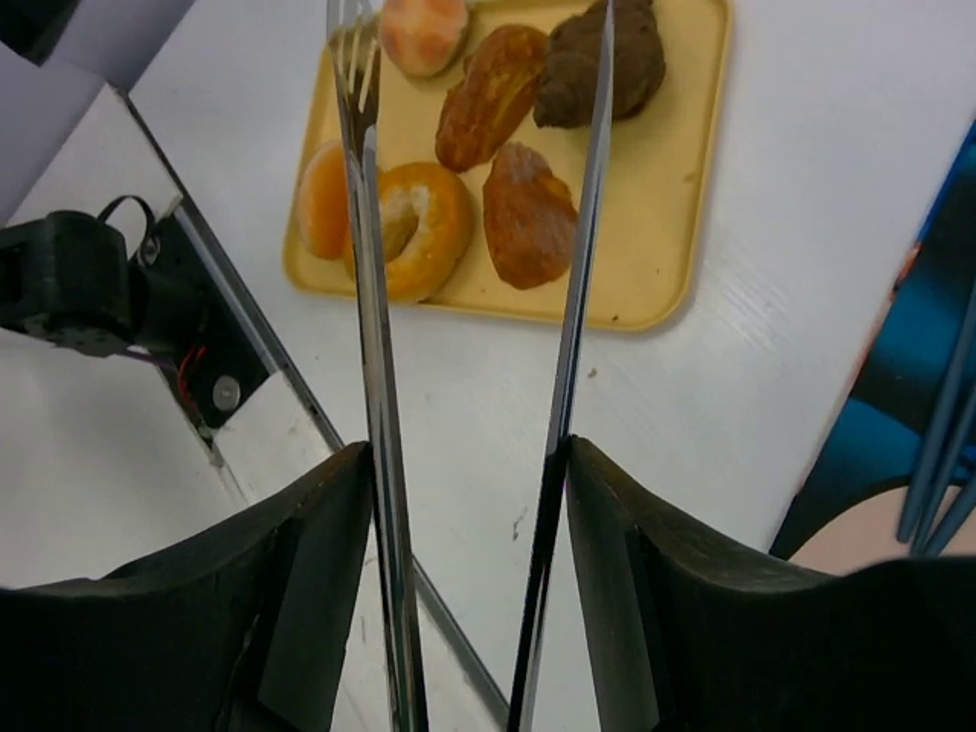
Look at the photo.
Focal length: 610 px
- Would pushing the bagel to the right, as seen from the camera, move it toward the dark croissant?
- yes
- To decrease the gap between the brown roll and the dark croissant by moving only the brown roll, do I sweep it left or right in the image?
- right
